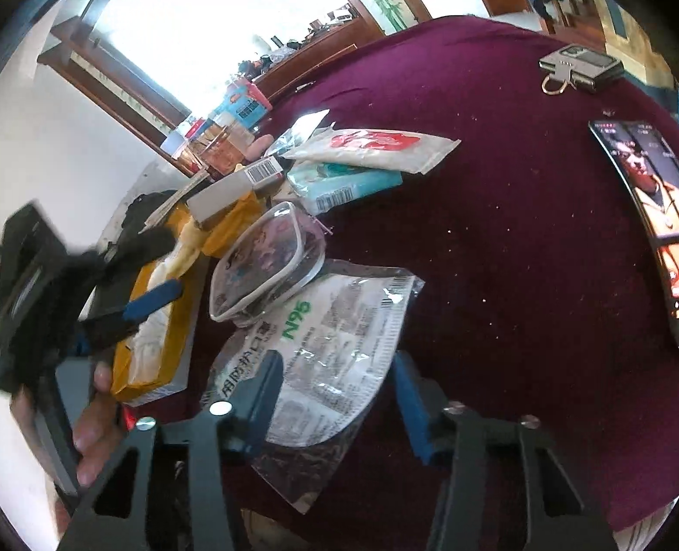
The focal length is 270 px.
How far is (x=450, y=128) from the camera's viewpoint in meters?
0.19

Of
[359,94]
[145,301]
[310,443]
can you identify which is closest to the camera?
[310,443]

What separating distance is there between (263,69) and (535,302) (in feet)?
4.73

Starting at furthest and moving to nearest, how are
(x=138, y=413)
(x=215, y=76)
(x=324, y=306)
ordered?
(x=215, y=76), (x=138, y=413), (x=324, y=306)

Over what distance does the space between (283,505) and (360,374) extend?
93mm

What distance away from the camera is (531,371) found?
84 mm

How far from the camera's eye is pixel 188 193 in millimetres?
469

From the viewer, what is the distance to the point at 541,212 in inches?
4.41

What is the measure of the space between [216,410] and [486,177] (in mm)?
186

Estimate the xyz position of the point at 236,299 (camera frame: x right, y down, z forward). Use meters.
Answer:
(-0.070, 0.016, 0.172)

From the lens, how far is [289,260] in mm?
159

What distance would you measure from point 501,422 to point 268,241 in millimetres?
169

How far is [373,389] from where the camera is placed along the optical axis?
0.360ft

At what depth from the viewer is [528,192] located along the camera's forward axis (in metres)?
0.12

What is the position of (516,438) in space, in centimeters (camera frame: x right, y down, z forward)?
(5.3, 4.8, 5.5)

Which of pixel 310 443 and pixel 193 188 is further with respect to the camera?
pixel 193 188

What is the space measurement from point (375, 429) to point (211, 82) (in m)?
1.79

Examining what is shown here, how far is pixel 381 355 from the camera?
0.12m

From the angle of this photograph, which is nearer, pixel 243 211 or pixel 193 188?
pixel 243 211

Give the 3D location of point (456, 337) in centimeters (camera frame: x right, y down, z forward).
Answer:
(5.4, 2.8, 11.2)

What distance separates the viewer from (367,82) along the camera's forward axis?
0.36m

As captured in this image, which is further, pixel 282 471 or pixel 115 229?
pixel 115 229

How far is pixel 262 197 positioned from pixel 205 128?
1.071ft
